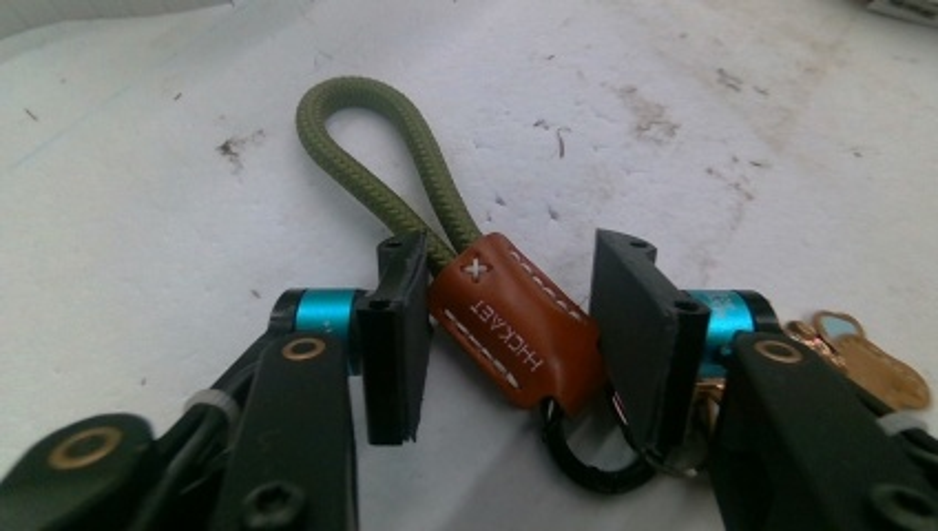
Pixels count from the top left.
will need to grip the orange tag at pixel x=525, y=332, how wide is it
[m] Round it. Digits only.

0.02

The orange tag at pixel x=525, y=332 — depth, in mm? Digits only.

90

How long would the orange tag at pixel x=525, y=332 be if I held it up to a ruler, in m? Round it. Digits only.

0.04

